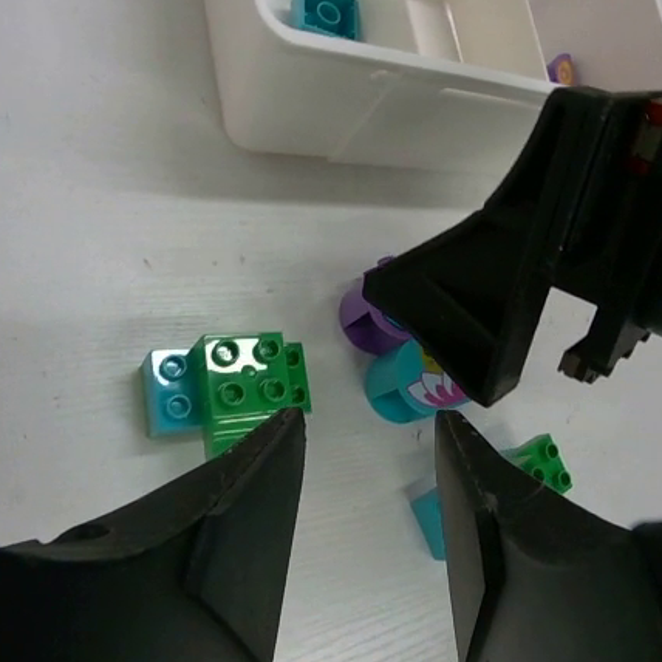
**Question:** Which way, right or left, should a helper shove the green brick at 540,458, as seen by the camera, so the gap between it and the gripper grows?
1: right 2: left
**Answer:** 1: right

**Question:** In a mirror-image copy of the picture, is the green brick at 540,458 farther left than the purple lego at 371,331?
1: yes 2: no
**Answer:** 1: yes

